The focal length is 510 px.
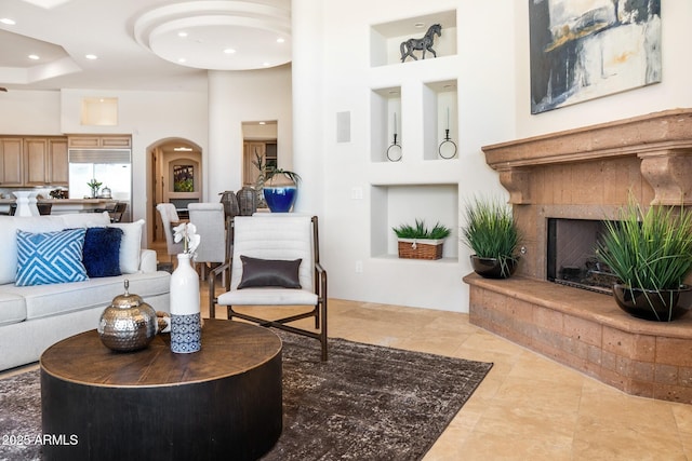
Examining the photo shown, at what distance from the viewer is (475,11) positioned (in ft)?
14.5

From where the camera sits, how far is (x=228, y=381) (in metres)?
1.80

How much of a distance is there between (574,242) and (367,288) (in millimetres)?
2014

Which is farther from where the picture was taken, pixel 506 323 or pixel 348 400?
pixel 506 323

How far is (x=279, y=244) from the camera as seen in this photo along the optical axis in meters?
3.90

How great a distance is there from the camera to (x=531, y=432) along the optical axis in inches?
87.0

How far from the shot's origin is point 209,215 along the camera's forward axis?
5930 mm

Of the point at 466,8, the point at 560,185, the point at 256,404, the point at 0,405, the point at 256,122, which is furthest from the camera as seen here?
the point at 256,122

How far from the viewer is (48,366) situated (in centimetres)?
187

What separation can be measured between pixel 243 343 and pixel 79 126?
358 inches

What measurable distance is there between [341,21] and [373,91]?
2.59ft

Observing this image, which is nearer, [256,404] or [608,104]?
[256,404]

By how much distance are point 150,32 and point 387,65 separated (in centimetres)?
322

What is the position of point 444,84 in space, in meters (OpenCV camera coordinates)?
(0.93, -1.37, 4.80)

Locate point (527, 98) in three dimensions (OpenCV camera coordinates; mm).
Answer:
(1445, -1052, 4086)

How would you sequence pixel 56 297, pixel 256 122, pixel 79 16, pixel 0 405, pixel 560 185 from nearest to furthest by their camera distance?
pixel 0 405 < pixel 56 297 < pixel 560 185 < pixel 79 16 < pixel 256 122

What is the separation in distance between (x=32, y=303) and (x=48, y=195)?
7414mm

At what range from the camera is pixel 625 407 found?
8.13 feet

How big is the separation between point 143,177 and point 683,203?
29.6 ft

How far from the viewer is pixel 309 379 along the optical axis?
9.24 ft

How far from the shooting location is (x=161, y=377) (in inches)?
70.1

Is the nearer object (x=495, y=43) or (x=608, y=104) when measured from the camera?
(x=608, y=104)

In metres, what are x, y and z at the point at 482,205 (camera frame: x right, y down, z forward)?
(1.18, -0.21, 4.43)
